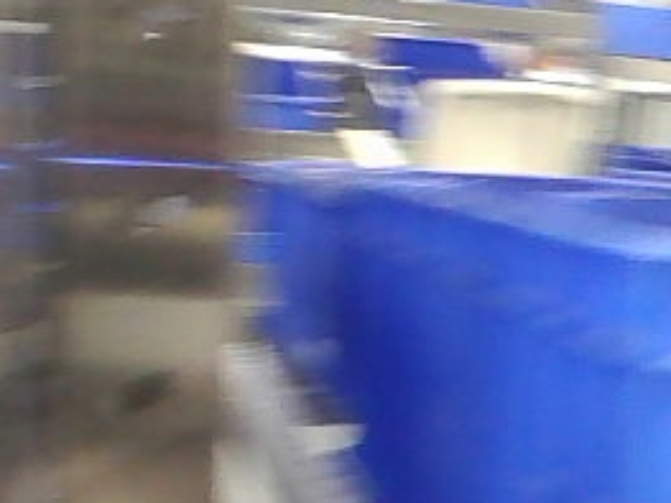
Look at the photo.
The distance between the lens and point x=49, y=243 is 30.6 cm.
The shiny steel panel at x=6, y=213 lies at roughly 29.9 cm from the camera.
Out of point x=353, y=287 and point x=230, y=82, closest to the camera is point x=230, y=82.
Comparing point x=585, y=310 and point x=445, y=279, the more distant object is point x=445, y=279.
The camera sees point x=177, y=121 at a depth of 30.6 cm.
Point x=123, y=121 appears at a camera distance of 30.3 cm.
